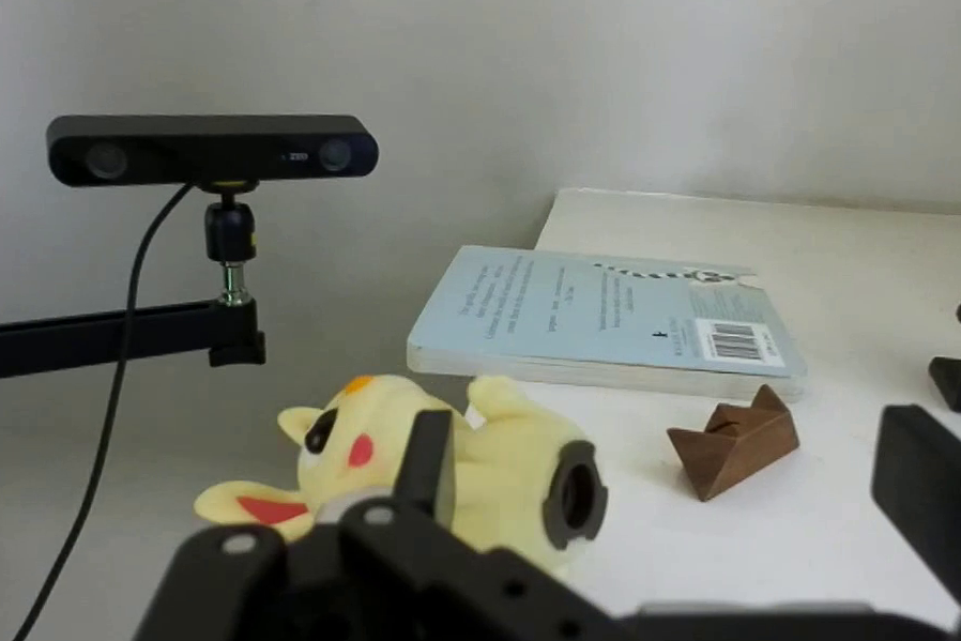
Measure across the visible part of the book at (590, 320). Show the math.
Actual span ≈ 18.9 cm
Edges: (424, 306), (791, 337)
Span in the image = sqrt((791 - 424)^2 + (337 - 306)^2) = 368 px
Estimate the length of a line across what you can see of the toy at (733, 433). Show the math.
Actual span ≈ 2.9 cm
Edges: (719, 405), (753, 473)
Span in the image = sqrt((753 - 719)^2 + (473 - 405)^2) = 76 px
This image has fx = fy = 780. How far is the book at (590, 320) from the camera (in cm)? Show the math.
Depth = focal length * actual span / span in the image = 780 * 18.9 / 368 = 40.1 cm
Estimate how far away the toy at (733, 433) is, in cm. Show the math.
Depth = focal length * actual span / span in the image = 780 * 2.9 / 76 = 29.8 cm
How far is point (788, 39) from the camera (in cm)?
74.1
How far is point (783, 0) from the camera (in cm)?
72.9
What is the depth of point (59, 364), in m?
0.443
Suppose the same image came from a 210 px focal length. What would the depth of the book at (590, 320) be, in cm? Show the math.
Depth = focal length * actual span / span in the image = 210 * 18.9 / 368 = 10.8 cm
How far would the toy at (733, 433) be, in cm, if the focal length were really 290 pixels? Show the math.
Depth = focal length * actual span / span in the image = 290 * 2.9 / 76 = 11.1 cm
